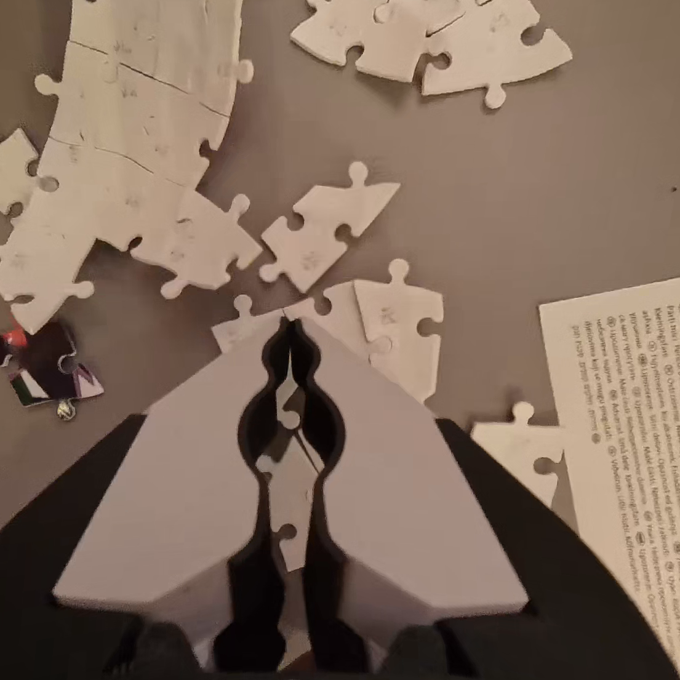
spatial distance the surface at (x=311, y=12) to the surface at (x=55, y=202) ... 10.0 centimeters.
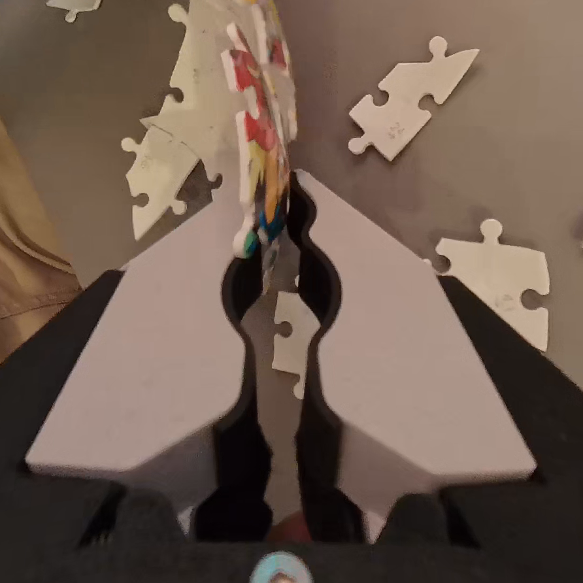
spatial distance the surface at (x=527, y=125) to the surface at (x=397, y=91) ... 4.2 centimeters.
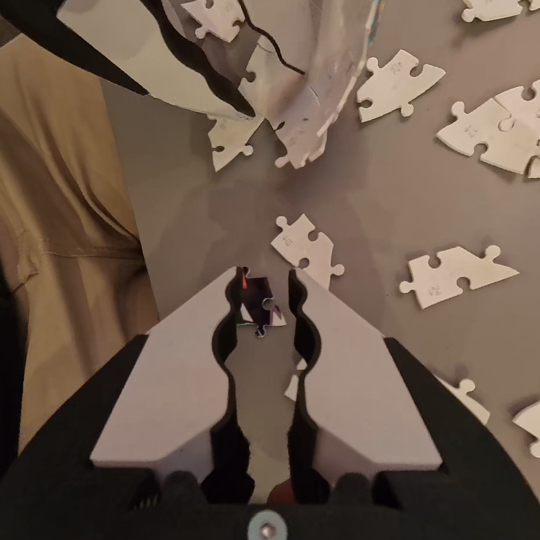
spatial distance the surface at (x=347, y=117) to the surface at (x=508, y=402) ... 15.6 centimeters.
